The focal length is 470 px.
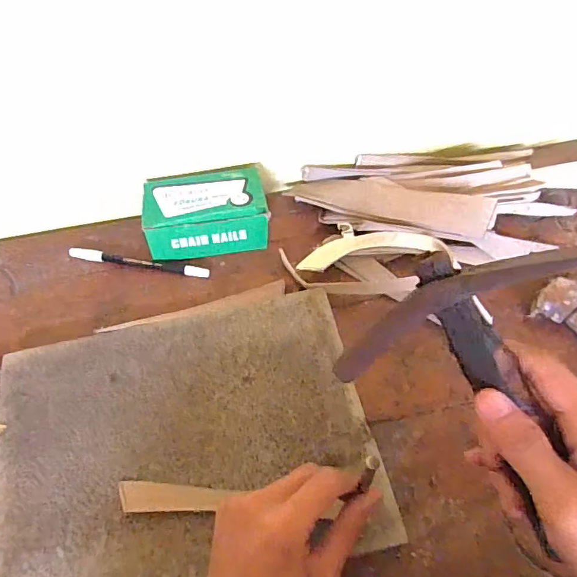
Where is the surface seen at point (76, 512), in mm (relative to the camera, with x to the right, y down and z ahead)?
(-156, 165, 325)

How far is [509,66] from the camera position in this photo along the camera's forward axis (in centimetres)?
66.6

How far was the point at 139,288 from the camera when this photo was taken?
18.05 inches

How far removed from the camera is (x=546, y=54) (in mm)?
638

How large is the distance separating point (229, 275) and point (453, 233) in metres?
0.219

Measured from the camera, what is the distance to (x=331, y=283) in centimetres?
45.3

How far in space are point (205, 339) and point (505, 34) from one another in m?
0.564

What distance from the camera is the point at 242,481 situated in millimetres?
342

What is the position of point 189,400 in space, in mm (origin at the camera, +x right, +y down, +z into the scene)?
(-83, 94, 379)

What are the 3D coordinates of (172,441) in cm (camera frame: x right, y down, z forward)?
(-9.3, 12.2, 35.8)

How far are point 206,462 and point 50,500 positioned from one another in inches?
4.67

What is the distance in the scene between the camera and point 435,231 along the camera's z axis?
46.1cm

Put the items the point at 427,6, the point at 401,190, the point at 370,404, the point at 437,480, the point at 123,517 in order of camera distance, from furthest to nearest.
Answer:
the point at 427,6, the point at 401,190, the point at 370,404, the point at 437,480, the point at 123,517

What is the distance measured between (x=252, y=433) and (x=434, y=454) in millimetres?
145

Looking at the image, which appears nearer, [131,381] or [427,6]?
[131,381]

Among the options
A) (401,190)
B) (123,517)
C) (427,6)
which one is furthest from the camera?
(427,6)

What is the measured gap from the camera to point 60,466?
34.3 centimetres

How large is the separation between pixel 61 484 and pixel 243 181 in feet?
1.036

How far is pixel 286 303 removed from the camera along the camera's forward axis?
1.429 ft

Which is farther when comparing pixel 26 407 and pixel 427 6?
pixel 427 6

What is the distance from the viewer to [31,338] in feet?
1.414

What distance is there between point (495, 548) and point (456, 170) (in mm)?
357

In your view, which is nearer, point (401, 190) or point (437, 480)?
point (437, 480)
